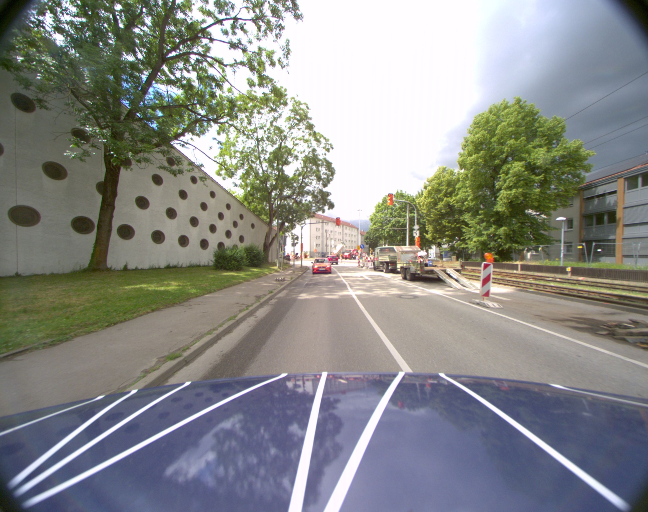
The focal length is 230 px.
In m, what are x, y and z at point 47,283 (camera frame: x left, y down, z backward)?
(11.63, 1.06, -9.52)

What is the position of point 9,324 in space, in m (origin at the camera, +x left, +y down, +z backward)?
(6.90, 1.43, -4.98)

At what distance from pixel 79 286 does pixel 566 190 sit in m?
35.4

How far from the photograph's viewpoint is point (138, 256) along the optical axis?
15.2 m

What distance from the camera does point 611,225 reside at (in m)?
20.2

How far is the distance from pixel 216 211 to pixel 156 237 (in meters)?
6.12

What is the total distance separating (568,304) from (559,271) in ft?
37.0

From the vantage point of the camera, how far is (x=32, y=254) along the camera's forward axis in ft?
35.6

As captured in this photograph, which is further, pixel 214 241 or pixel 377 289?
pixel 214 241

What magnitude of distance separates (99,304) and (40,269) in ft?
28.4

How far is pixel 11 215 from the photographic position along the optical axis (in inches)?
404

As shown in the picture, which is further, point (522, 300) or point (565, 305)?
point (522, 300)

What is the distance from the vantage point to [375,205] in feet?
164

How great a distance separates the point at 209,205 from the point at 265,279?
10482 mm

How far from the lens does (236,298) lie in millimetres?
8544

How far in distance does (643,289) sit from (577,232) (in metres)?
19.1

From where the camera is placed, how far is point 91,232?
12853 mm

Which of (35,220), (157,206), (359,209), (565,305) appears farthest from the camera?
(359,209)

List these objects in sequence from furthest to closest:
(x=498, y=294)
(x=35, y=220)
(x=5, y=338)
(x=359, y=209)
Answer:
(x=359, y=209), (x=35, y=220), (x=498, y=294), (x=5, y=338)

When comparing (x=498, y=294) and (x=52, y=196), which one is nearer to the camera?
(x=498, y=294)

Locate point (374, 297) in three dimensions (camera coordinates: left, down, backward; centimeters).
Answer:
(-194, 153, -891)

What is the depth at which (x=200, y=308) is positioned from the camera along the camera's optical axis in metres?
6.88

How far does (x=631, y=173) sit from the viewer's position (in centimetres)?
1867
